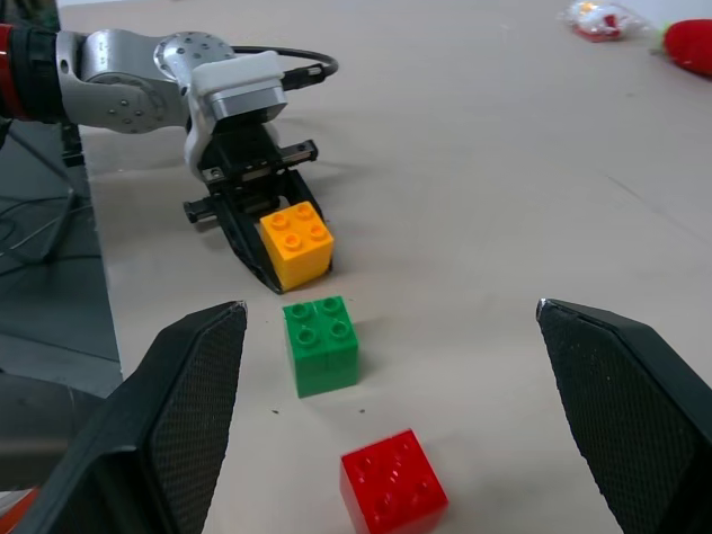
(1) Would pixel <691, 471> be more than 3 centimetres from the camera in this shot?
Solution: yes
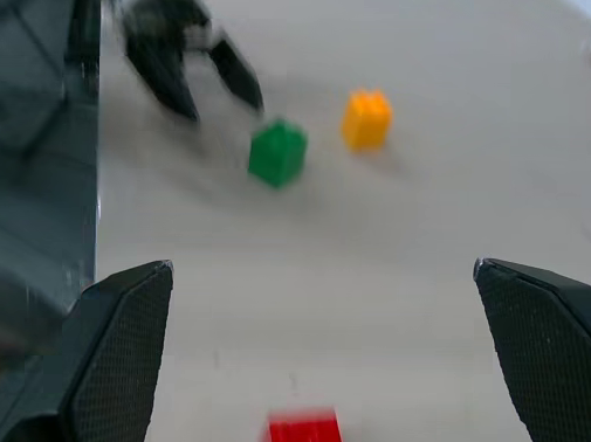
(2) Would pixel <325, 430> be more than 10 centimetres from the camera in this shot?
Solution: yes
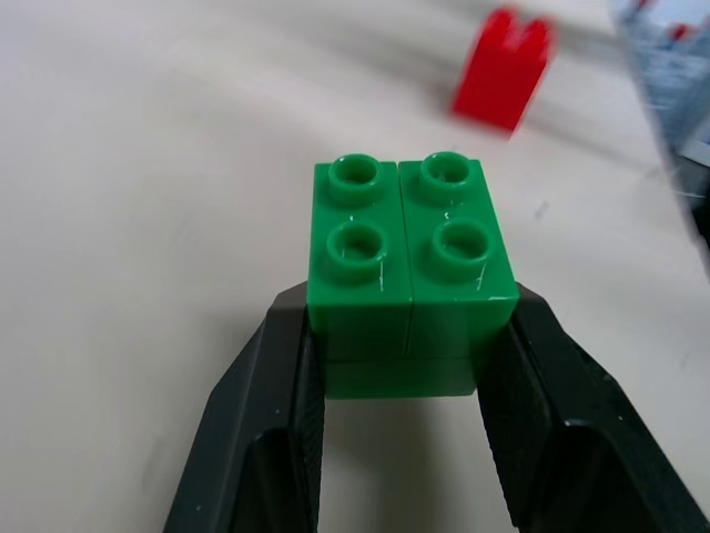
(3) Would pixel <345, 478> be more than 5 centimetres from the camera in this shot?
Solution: yes
